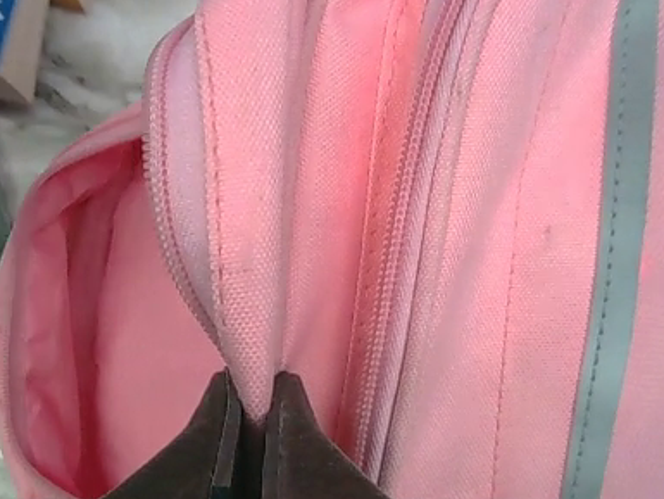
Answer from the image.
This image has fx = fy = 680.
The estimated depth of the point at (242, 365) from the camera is 12 centimeters.
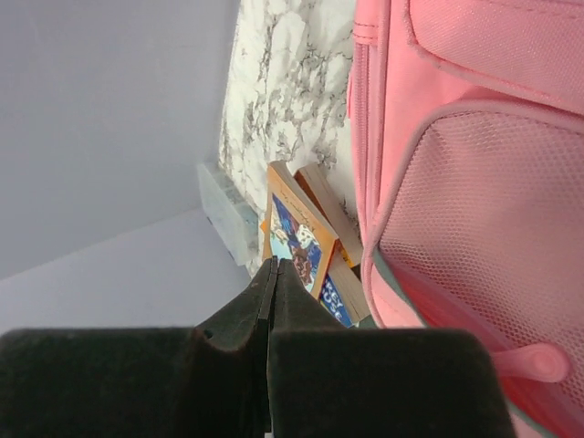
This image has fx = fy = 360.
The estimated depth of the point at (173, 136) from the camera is 65 centimeters.
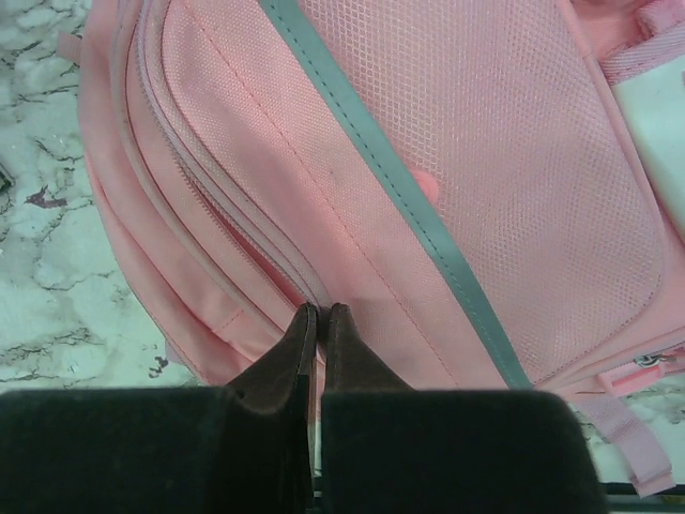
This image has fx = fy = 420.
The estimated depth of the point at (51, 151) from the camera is 27 centimeters.
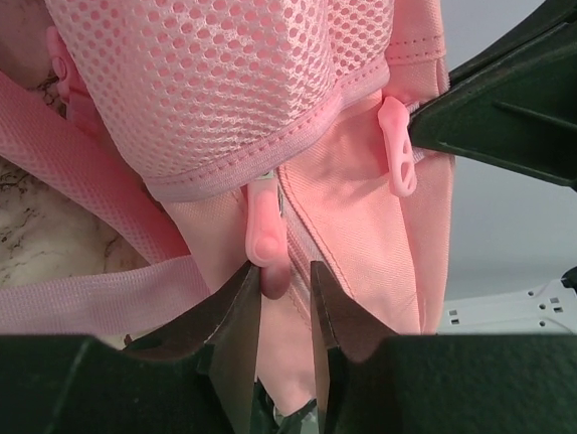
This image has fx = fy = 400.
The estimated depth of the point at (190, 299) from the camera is 19 centimeters.
